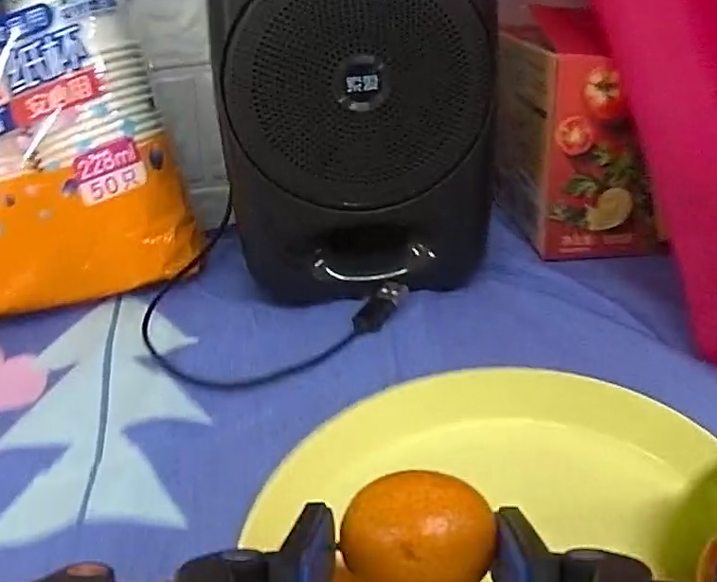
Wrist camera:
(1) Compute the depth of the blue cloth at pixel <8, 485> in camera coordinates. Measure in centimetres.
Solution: 25.3 centimetres
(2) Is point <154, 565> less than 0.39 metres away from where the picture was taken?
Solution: Yes
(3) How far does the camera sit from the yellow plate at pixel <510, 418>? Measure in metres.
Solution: 0.270 metres
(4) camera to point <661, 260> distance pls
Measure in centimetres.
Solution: 36.9 centimetres
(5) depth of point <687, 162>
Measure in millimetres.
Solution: 280 millimetres
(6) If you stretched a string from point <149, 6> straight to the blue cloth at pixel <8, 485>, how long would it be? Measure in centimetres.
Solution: 27.7 centimetres
